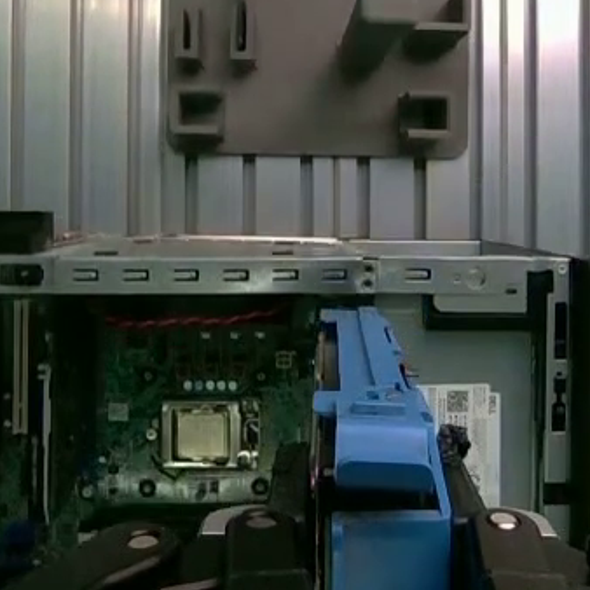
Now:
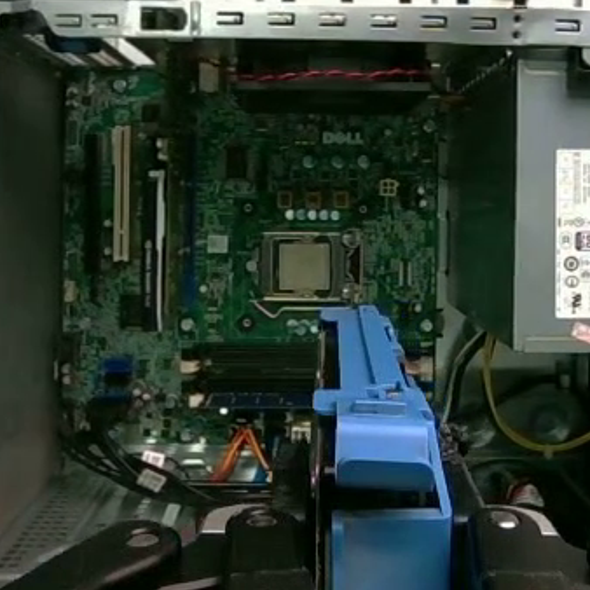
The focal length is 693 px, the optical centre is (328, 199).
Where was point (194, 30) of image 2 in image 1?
[50, 286]
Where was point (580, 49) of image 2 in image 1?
[431, 296]
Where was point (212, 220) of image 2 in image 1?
[112, 389]
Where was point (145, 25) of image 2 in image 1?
[3, 281]
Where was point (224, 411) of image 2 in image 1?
hidden
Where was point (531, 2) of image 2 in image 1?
[431, 166]
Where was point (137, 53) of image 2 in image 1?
hidden
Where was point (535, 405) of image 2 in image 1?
hidden
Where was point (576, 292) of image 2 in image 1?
hidden
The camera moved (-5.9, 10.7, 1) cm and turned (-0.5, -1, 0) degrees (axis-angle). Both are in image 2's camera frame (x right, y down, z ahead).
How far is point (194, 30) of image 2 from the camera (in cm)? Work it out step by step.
In image 1: (50, 286)
Lens distortion: small
With the camera's turn undone = (50, 286) rotated by (0.5, 1, 0) degrees = (64, 279)
Parallax in y = 279 - 30 = 249 px
Pixels from centre = 279 - 199 = 80 px
Depth = (focal length * move down - pixels from centre * move ahead) / parallax = (693 * 10.7 - 80 * 1) / 249 = (7415.1 - 80) / 249 = 7335.1 / 249 = 29.5 cm
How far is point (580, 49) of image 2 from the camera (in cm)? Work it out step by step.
In image 1: (431, 296)
Lens distortion: small
With the camera's turn undone = (431, 296) rotated by (0.5, 1, 0) degrees = (443, 290)
Parallax in y = 290 - 49 = 241 px
Pixels from centre = 290 - 199 = 91 px
Depth = (focal length * move down - pixels from centre * move ahead) / parallax = (693 * 10.7 - 91 * 1) / 241 = (7415.1 - 91) / 241 = 7324.1 / 241 = 30.4 cm
